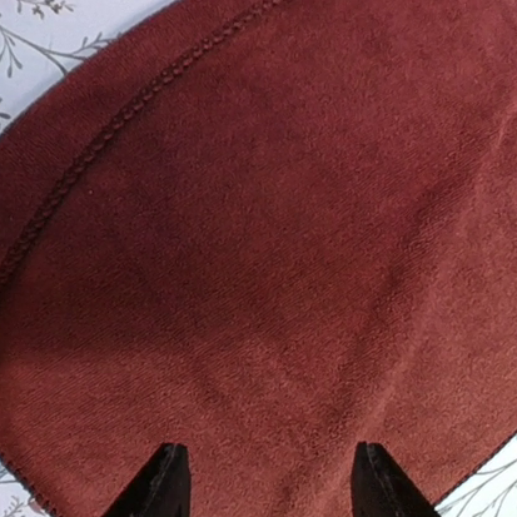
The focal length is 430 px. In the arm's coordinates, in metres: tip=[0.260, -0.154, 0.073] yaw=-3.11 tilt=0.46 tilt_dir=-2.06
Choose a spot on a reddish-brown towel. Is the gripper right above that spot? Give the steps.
Reddish-brown towel: pixel (347, 203)
Where the gripper would land: (230, 372)
Offset right in the picture ~ 0.047 m
Offset up in the picture ~ 0.066 m
Picture right, in the arm's axes = (cos(yaw), sin(yaw)) = (cos(-3.11), sin(-3.11)) = (-1.000, -0.032)
Picture up, in the arm's axes = (-sin(yaw), cos(yaw)) = (0.032, -1.000)
Move = offset right * picture right + offset up * picture up = 0.047 * (-1.000, -0.032) + 0.066 * (0.032, -1.000) = (-0.045, -0.068) m
Goal = tip + move = (0.260, -0.154) + (-0.045, -0.068) = (0.215, -0.222) m
Length of the move = sqrt((-0.045)**2 + (-0.068)**2) = 0.082 m
Lined up (within 0.02 m)? 0.082 >= 0.02, so no
